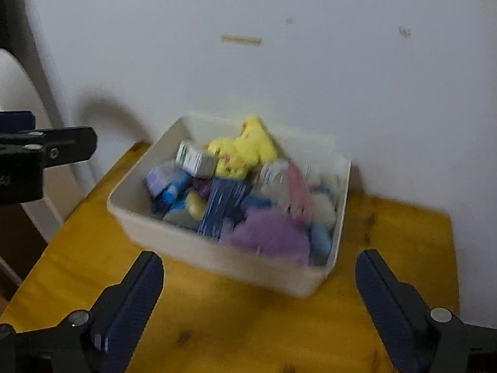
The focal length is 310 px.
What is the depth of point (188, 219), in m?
0.407
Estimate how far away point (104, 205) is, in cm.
46.3
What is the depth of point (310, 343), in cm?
30.7
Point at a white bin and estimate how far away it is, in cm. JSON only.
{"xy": [130, 202], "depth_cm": 40.0}
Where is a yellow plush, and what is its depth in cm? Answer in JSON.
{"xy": [255, 147], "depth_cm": 46.1}
